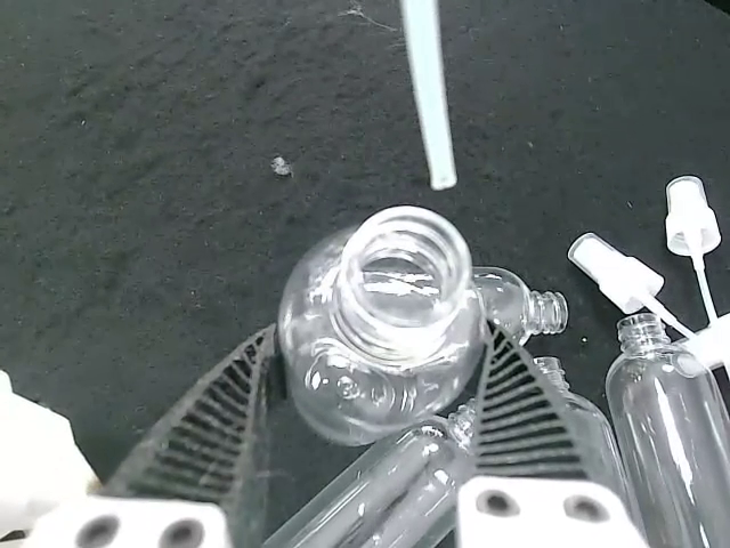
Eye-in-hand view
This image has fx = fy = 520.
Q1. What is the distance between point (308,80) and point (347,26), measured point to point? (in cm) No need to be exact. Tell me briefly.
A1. Measured point to point, point (308,80) and point (347,26) are 6 cm apart.

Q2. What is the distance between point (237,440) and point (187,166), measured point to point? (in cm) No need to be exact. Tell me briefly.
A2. Measured point to point, point (237,440) and point (187,166) are 24 cm apart.

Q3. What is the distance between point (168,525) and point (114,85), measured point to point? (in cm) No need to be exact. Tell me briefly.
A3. Measured point to point, point (168,525) and point (114,85) are 34 cm apart.

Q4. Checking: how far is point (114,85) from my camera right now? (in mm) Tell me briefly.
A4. The z-distance from the camera to point (114,85) is 340 mm.

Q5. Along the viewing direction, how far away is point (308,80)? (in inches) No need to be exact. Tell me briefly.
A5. The distance between the lens and point (308,80) is 13 in.

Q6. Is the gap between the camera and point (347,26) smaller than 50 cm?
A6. yes

